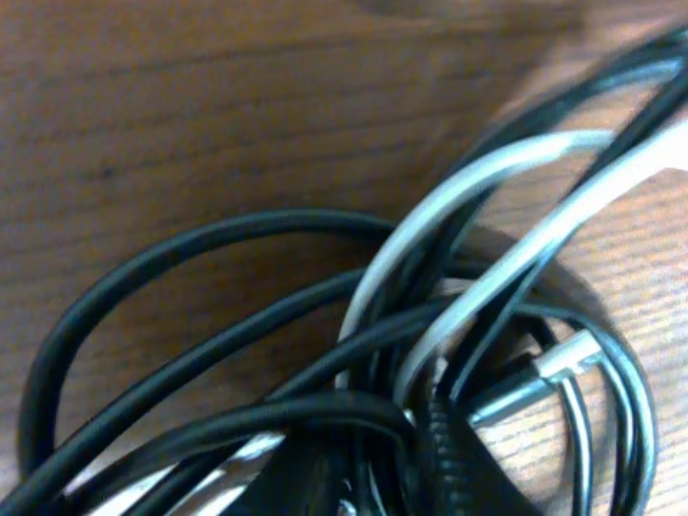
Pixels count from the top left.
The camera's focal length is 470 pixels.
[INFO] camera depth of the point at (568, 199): 9cm
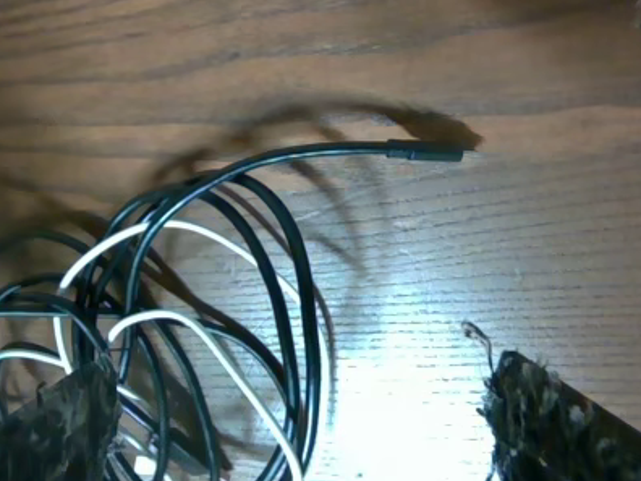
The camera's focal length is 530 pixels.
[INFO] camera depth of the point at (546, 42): 17cm
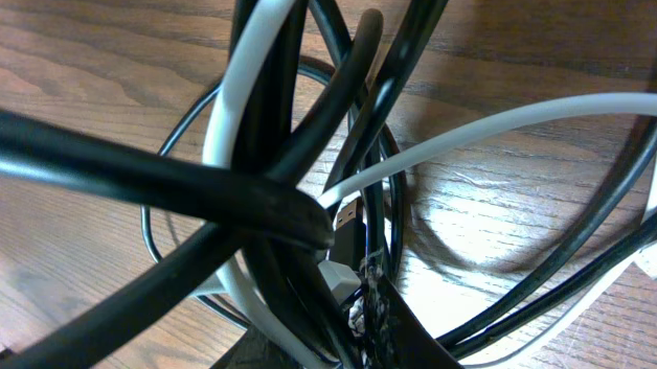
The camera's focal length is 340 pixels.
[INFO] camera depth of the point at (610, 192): 10cm
